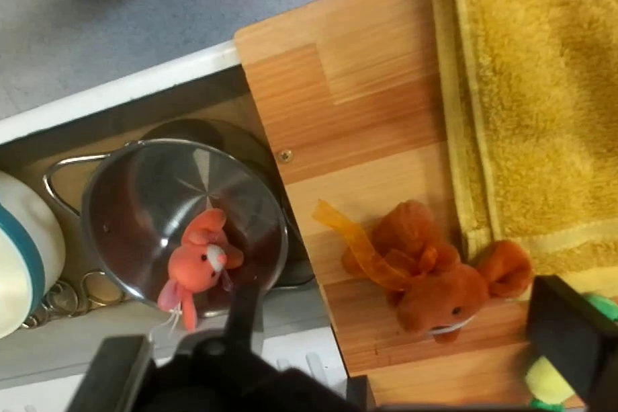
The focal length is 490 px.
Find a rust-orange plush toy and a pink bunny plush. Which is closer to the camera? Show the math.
Rust-orange plush toy: pixel (440, 290), depth: about 21.6 cm
Pink bunny plush: pixel (205, 256), depth: about 33.7 cm
Comparison: 21.6 < 33.7
Answer: rust-orange plush toy
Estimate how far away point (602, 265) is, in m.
0.23
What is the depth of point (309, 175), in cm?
24.8
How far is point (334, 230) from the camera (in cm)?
24.6
